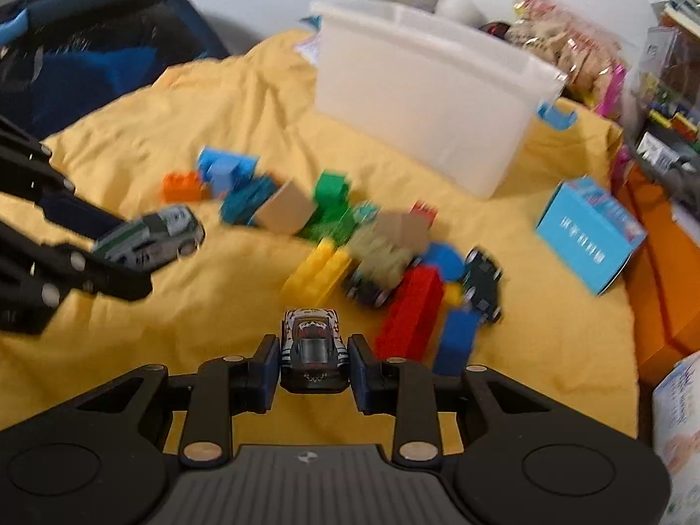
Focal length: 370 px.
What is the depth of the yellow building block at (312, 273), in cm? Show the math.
Physical span ≈ 2.4 cm
Edge pixels: (300, 265), (333, 289)
Span in the image = √((333 − 300)² + (289 − 265)²) = 41 px
Distance from the camera = focal length × physical span / span in the image = 370 × 2.4 / 41 = 21.7 cm
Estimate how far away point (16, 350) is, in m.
0.165
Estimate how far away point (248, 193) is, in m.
0.271
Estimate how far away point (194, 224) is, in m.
0.175
